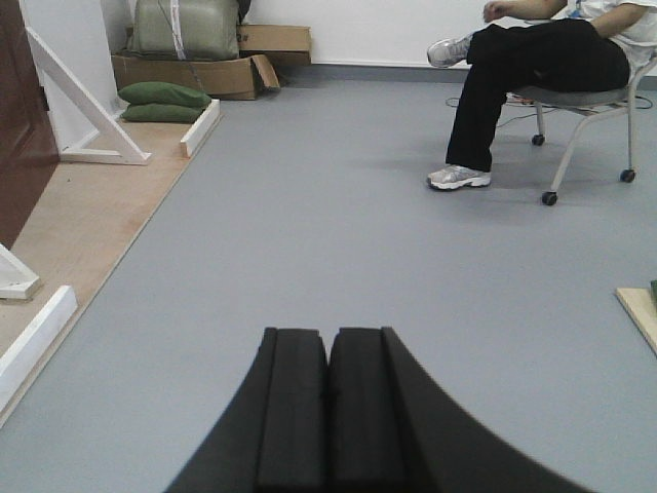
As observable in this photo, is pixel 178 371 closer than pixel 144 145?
Yes

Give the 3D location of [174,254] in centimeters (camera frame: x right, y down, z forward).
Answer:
(-52.8, 7.9, 176.2)

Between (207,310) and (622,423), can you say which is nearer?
(622,423)

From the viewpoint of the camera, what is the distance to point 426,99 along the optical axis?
3343 mm

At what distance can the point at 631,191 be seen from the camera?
224.6cm

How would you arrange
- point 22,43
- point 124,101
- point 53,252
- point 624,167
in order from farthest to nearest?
1. point 124,101
2. point 624,167
3. point 22,43
4. point 53,252

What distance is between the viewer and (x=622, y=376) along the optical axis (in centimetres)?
132.9

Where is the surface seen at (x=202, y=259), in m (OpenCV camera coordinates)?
(-0.424, 0.096, 1.736)

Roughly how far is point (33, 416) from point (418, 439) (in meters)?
1.351

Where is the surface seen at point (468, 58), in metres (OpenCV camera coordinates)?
(0.570, -0.700, 2.064)

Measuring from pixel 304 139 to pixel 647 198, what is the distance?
161.3 cm

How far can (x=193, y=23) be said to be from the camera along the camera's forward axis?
3017 millimetres

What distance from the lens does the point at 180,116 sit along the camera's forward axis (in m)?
2.779

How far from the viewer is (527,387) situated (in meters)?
1.289

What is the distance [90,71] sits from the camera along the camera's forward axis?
2584 millimetres

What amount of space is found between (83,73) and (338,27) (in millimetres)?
1729

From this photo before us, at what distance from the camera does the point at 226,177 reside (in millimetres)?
2290

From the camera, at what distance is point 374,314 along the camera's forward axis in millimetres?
1513

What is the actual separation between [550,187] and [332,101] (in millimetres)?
1586

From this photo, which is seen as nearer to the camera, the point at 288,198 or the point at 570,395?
the point at 570,395

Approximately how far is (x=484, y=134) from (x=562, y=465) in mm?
1401

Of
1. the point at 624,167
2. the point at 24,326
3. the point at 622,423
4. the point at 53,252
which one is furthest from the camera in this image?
the point at 624,167

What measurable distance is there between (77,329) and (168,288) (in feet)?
0.911
